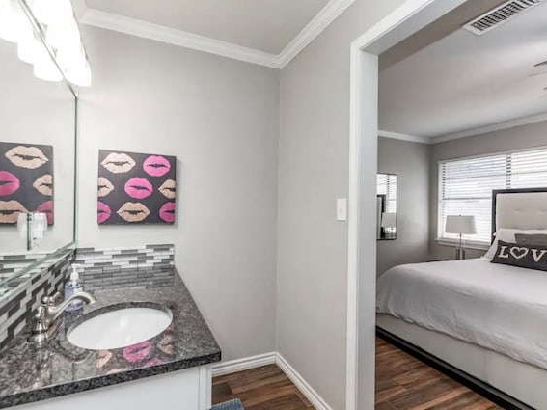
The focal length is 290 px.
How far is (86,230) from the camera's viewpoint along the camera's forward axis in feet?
5.92

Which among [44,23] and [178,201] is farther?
[178,201]

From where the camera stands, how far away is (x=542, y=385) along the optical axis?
1.88 metres

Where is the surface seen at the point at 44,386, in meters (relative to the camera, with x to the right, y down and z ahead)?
(-0.57, 0.45, 0.70)

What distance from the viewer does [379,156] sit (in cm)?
470

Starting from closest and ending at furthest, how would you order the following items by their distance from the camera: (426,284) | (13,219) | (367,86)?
1. (13,219)
2. (367,86)
3. (426,284)

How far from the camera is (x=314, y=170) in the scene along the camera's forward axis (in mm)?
1962

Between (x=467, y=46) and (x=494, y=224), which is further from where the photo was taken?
(x=494, y=224)

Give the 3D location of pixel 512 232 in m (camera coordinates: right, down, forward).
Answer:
(3.02, 0.35, 3.76)

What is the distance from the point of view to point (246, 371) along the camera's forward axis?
2.23 m

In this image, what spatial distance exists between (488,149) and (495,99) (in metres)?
1.27

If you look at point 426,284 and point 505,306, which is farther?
point 426,284

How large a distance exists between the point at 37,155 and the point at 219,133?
46.4 inches

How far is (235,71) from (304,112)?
0.65 m

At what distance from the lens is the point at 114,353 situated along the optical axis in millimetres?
867

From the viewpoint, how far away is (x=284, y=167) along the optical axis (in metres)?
2.34

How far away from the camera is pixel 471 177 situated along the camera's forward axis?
462 cm

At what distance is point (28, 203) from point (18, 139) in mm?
250

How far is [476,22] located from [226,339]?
9.06 ft

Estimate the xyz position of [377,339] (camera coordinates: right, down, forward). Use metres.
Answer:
(1.07, 1.38, 3.00)

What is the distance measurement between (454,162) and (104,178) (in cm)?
509

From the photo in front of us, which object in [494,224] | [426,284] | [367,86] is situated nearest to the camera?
[367,86]

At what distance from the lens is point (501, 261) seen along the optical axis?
11.0 ft
